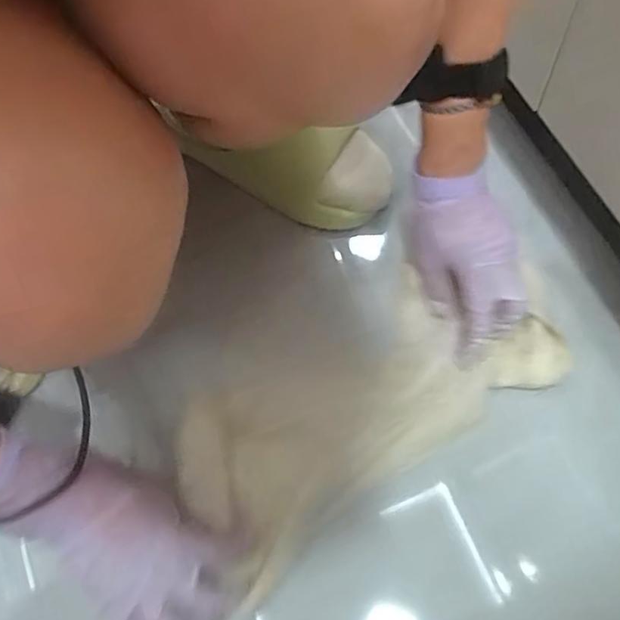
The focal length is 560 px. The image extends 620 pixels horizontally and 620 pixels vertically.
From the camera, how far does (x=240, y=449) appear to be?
0.452m

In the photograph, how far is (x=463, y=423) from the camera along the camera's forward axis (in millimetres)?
448

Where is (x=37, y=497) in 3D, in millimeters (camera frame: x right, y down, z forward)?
(-165, 115, 343)

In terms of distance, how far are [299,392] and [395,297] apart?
12.1 centimetres

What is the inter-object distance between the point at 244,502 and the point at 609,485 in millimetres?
291

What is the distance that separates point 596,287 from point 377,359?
8.30 inches

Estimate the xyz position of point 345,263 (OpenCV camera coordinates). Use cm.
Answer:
(3.4, -4.2, 53.3)

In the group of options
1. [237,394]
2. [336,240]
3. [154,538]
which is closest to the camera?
[154,538]

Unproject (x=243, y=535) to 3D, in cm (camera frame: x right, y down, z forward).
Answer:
(-4.8, 16.7, 40.7)

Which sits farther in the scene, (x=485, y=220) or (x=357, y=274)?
(x=357, y=274)

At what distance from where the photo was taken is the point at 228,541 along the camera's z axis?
0.401m

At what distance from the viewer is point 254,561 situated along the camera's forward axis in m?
0.398

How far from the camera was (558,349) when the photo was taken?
46.4 cm

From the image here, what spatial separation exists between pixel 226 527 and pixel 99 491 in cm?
9.4

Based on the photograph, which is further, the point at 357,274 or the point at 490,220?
the point at 357,274

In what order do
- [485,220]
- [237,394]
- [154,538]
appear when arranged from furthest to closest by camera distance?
[237,394] → [485,220] → [154,538]

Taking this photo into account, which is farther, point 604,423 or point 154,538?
point 604,423

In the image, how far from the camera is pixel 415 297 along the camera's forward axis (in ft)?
1.640

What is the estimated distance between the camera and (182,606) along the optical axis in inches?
14.32

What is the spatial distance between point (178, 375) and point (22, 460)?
170mm

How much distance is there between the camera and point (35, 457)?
0.350m

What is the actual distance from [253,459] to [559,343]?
0.895 feet

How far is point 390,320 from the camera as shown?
19.72 inches
